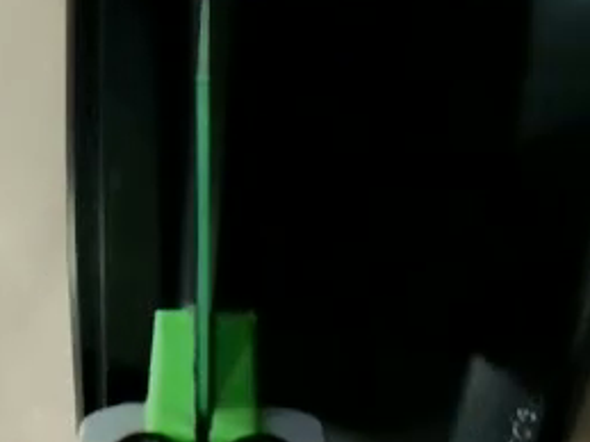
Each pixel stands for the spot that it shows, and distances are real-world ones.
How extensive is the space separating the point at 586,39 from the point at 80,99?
0.12 metres

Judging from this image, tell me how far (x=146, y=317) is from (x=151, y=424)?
0.09 meters

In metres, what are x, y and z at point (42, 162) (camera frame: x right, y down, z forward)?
(-0.095, -0.021, 0.296)

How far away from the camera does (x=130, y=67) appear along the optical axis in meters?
0.19

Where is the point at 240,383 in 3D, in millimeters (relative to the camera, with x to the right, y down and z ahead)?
(-8, 26, 130)

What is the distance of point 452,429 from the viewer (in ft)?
0.49

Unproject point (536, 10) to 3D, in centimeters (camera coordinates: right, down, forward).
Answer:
(3.8, -3.2, 12.0)

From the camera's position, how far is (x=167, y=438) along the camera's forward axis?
11.4cm

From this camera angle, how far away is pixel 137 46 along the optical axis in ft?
0.61

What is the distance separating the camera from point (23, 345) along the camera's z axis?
34.9cm

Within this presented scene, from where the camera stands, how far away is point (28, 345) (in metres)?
0.34

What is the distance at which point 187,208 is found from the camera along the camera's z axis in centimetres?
20.7

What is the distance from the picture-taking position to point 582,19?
4.61 inches

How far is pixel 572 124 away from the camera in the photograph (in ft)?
0.40

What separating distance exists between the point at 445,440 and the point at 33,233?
0.22 metres
